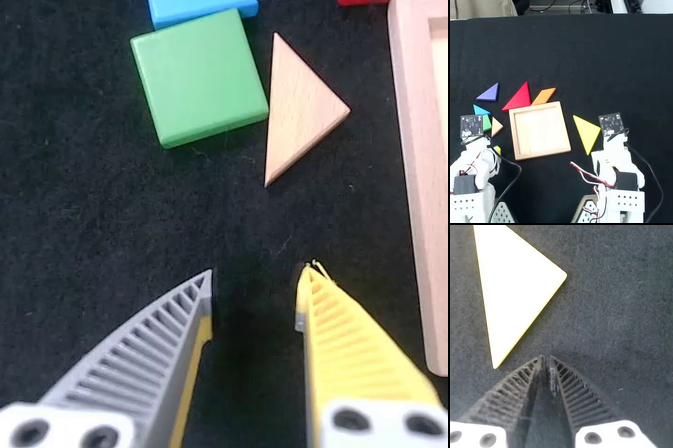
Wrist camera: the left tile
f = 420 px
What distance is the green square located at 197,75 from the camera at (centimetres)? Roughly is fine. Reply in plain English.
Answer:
The green square located at 197,75 sits 13cm from the camera.
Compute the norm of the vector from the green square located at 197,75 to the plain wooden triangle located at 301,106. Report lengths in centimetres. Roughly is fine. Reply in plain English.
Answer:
The distance from the green square located at 197,75 to the plain wooden triangle located at 301,106 is 3cm.
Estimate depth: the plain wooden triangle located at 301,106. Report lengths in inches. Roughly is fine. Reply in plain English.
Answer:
The depth of the plain wooden triangle located at 301,106 is 5in.
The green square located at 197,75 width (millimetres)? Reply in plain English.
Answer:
In reality, the green square located at 197,75 is 35mm wide.
